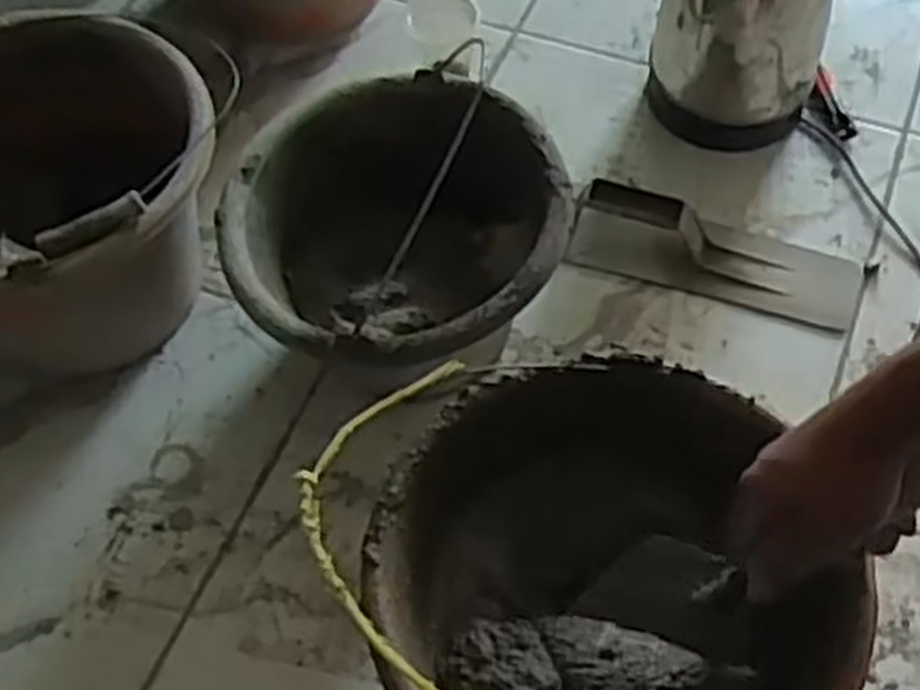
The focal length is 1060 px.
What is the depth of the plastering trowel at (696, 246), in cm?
92.0
